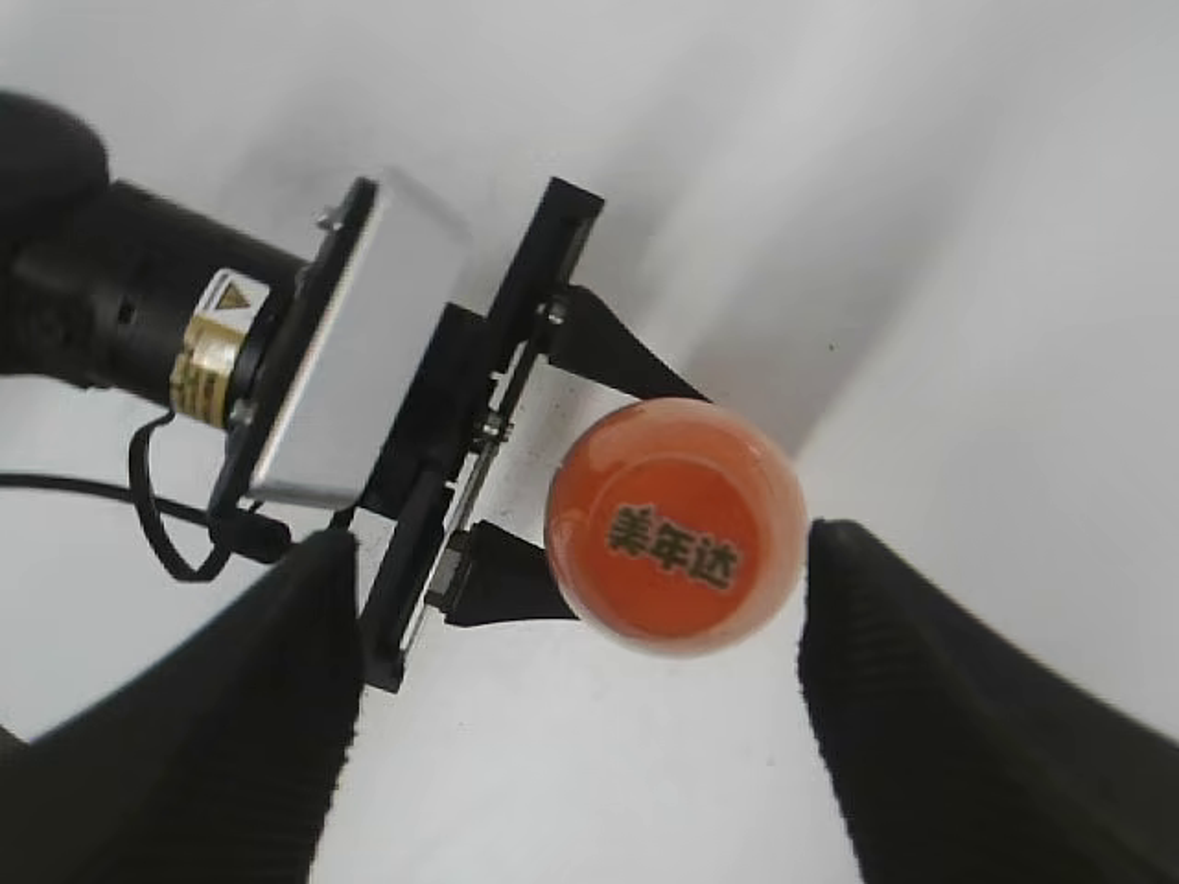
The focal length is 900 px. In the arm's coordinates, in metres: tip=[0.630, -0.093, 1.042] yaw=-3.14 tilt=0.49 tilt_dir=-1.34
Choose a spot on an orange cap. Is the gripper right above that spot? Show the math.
Orange cap: at (677, 523)
Going straight down, the gripper lands at: (605, 565)
Gap right in the picture ~ 0.012 m
Gap up in the picture ~ 0.007 m
Picture right, in the arm's axes = (cos(yaw), sin(yaw)) = (cos(-3.14), sin(-3.14)) = (-1.000, -0.002)
Picture up, in the arm's axes = (-sin(yaw), cos(yaw)) = (0.002, -1.000)
Move = gap right * picture right + gap up * picture up = 0.012 * (-1.000, -0.002) + 0.007 * (0.002, -1.000) = (-0.012, -0.007) m
New position = tip + move = (0.630, -0.093) + (-0.012, -0.007) = (0.618, -0.100) m
Length of the move = sqrt((-0.012)**2 + (-0.007)**2) = 0.014 m
Lined up (within 0.02 m)? 0.014 < 0.02, so yes
